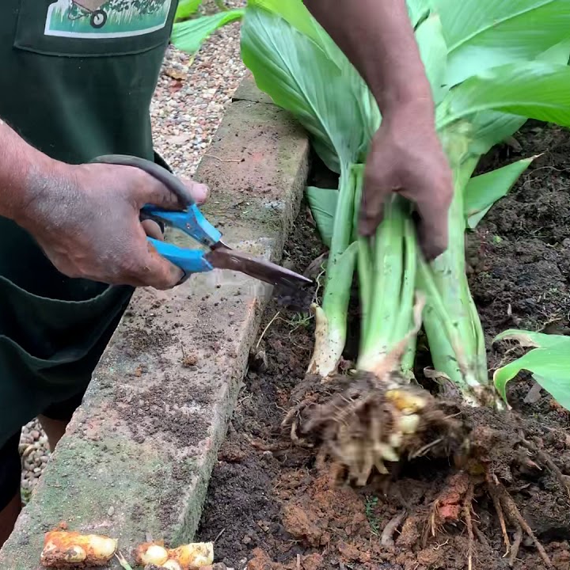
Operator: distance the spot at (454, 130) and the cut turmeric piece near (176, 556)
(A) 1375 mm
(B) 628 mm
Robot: B
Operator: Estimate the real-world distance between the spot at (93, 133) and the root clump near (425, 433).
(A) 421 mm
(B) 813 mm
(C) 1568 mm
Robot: A
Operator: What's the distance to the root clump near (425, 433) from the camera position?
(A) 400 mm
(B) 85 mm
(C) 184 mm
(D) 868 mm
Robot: D
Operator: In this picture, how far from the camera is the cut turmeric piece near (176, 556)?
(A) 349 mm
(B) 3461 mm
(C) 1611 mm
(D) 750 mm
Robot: D
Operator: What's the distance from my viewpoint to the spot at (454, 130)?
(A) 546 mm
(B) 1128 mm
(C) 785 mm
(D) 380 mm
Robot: B
